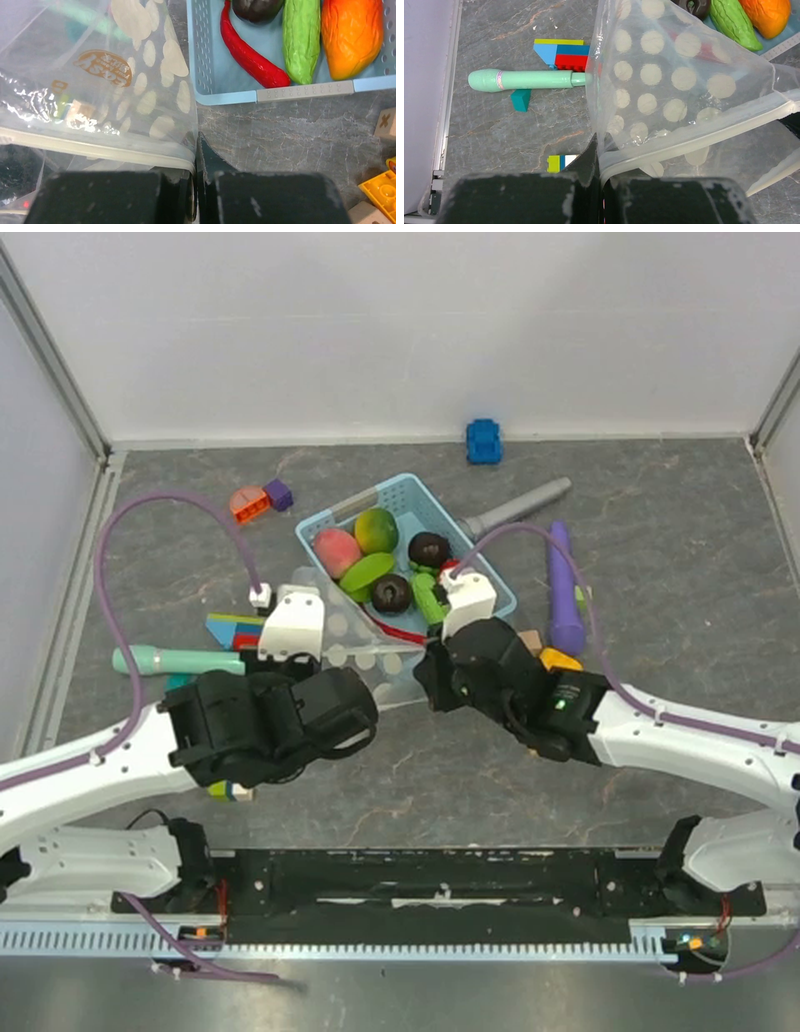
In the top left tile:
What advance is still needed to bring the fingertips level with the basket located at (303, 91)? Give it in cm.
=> Still 5 centimeters.
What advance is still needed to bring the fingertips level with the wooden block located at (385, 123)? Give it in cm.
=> Still 4 centimeters.
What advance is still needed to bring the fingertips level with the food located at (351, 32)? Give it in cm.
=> Still 11 centimeters.
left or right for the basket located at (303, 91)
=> right
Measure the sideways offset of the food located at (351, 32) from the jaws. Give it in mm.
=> Best guess: 160 millimeters right.
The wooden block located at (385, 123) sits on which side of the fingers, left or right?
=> Going by the photo, right.
